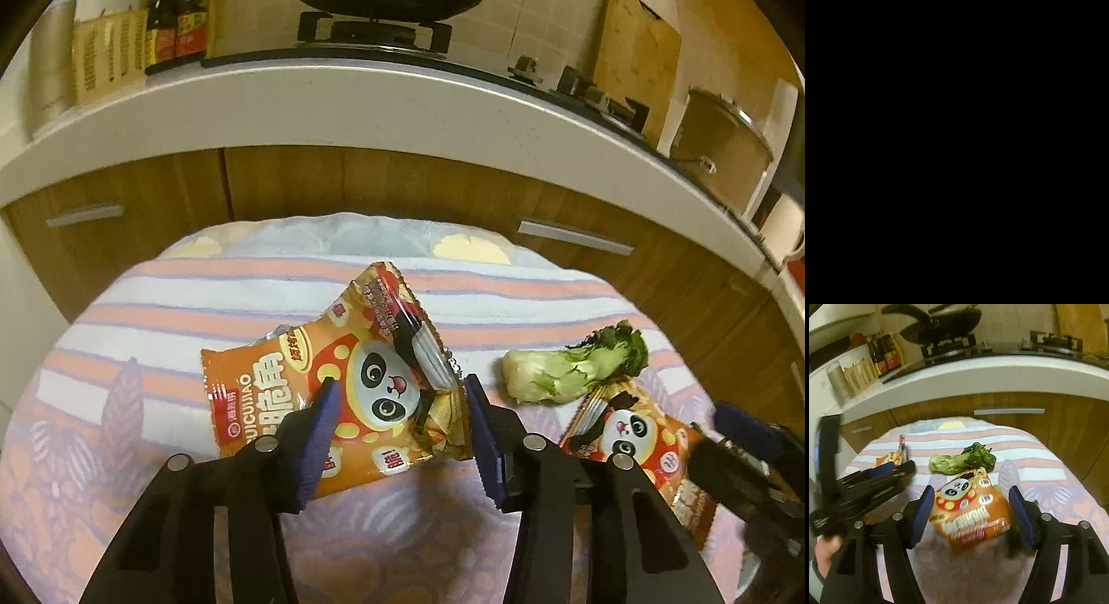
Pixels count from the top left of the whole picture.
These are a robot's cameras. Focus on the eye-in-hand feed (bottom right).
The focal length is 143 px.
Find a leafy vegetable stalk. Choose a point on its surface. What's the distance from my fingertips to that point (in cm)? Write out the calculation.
Where the fingertips would meet: pixel (973, 493), depth: about 12.9 cm
Leafy vegetable stalk: pixel (961, 461), depth: about 18.7 cm
Ahead = object depth - fingertip depth = 18.7 - 12.9 = 5.8 cm
Right of the fingertips: about -1.5 cm
Down from the fingertips: about -2.7 cm
Distance = sqrt(ahead^2 + right^2 + down^2) = sqrt(5.8^2 + (-1.5)^2 + (-2.7)^2) = 6.6 cm
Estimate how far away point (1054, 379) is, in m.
0.192
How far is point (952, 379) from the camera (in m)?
0.227
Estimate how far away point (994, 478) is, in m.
0.186
